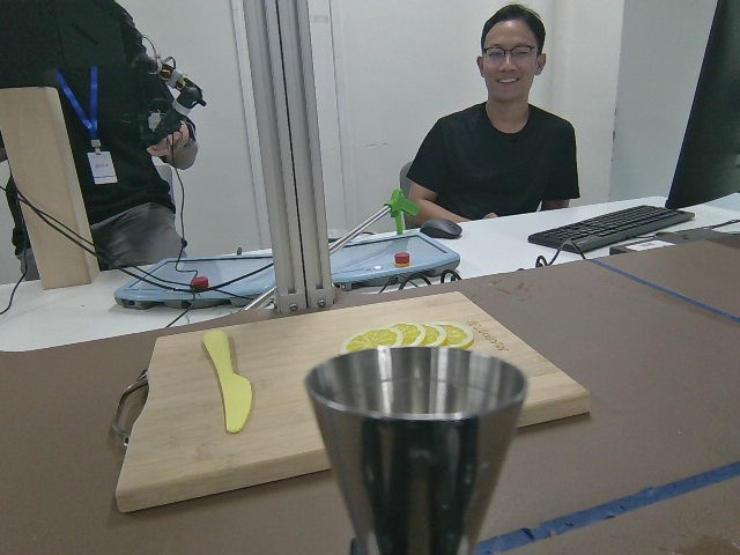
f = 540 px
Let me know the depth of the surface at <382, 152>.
Maybe 2608 millimeters.
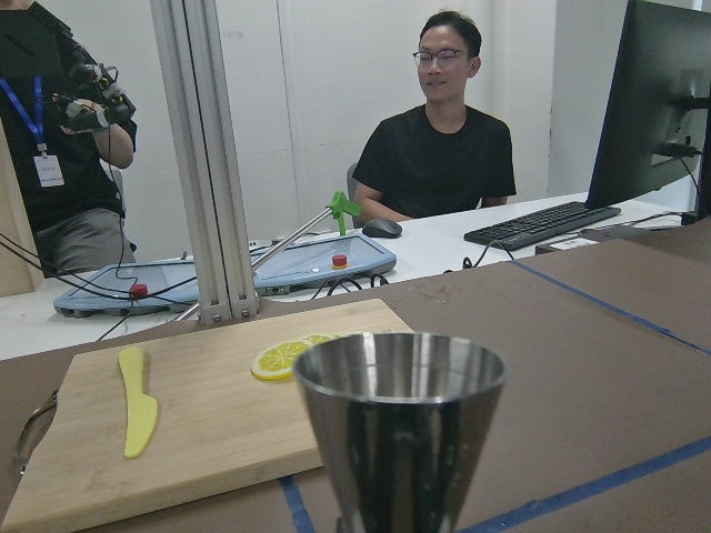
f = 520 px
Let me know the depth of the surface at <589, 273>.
Maybe 685 millimeters.
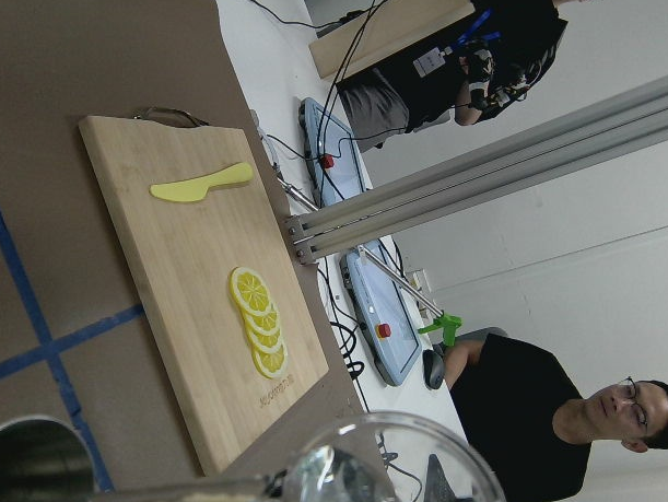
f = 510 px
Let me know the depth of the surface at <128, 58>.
Maybe 521 millimeters.
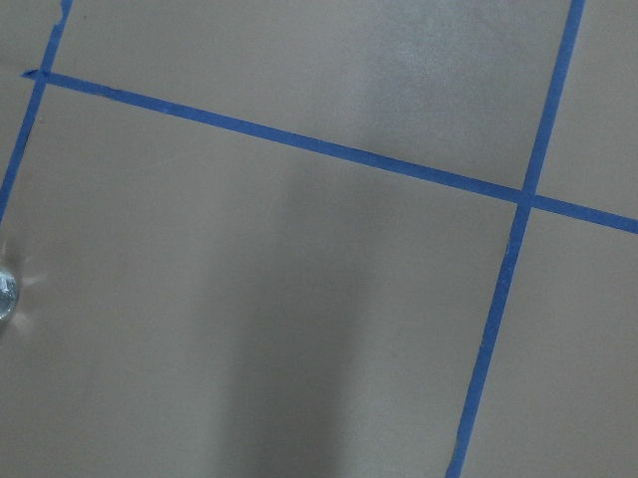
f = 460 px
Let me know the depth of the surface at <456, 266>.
Maybe 347 millimeters.
